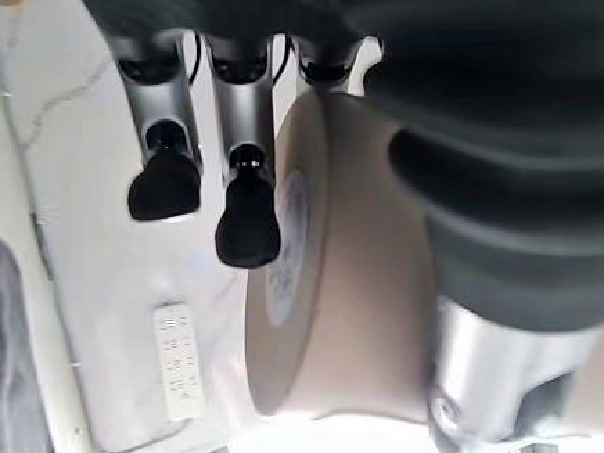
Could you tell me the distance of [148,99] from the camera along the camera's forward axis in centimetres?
11.9

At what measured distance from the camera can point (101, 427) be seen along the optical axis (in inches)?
28.91

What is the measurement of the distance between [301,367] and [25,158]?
778 millimetres

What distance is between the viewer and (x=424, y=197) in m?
0.068

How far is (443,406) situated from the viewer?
0.092 meters

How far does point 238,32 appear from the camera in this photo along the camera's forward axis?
8.6 centimetres

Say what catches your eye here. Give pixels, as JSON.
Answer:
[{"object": "cup", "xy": [331, 283]}]

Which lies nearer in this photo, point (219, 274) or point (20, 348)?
point (20, 348)

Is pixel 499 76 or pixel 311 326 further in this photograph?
pixel 311 326

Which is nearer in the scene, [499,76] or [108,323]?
[499,76]

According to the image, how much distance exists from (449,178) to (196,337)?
2.585ft

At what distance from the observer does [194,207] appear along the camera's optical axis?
4.58 inches

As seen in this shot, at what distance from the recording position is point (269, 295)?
0.130 m

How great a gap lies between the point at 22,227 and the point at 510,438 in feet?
2.284

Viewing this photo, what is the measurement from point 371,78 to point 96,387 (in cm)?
82.1

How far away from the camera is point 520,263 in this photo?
0.063m

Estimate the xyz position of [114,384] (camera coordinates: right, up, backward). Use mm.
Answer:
(-334, -282, -746)

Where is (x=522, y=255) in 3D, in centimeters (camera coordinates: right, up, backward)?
(3.2, -0.4, -6.2)
